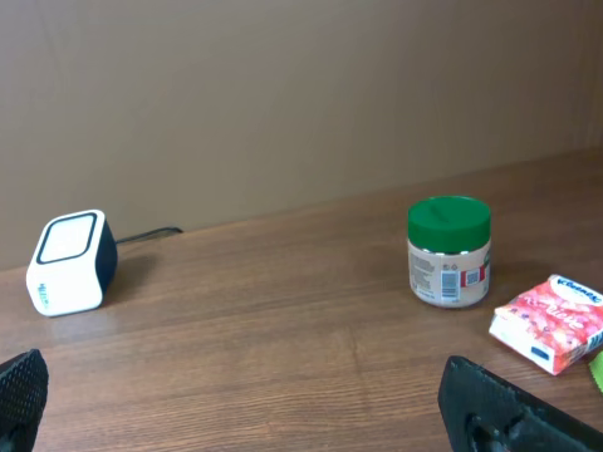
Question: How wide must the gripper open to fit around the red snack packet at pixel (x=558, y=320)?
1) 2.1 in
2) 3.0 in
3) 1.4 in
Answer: 2)

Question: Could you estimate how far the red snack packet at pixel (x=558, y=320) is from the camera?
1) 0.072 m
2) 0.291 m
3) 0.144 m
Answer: 2)

